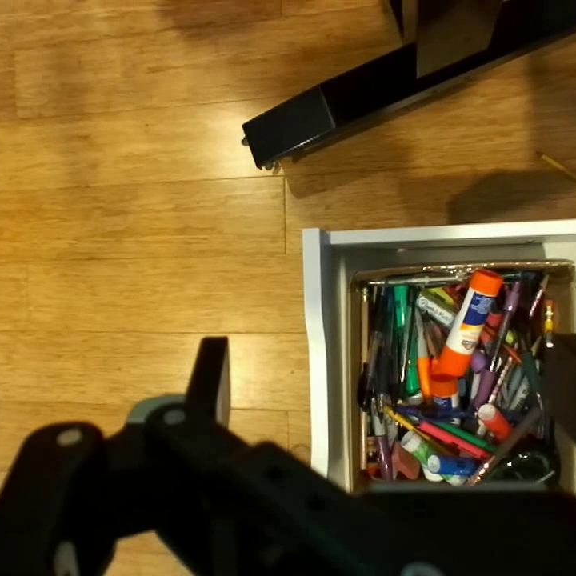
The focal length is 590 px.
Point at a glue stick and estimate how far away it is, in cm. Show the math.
Pixel: (485, 282)
Endpoints: (447, 374), (491, 272)
Apparent size = sqrt((491 - 447)**2 + (374 - 272)**2) = 111 px
Physical size ~ 10.6 cm
Depth = focal length * physical size / apparent size = 590 * 10.6 / 111 = 56.3 cm
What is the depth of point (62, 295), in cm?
117.1
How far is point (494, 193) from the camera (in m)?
0.950
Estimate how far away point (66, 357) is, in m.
1.167
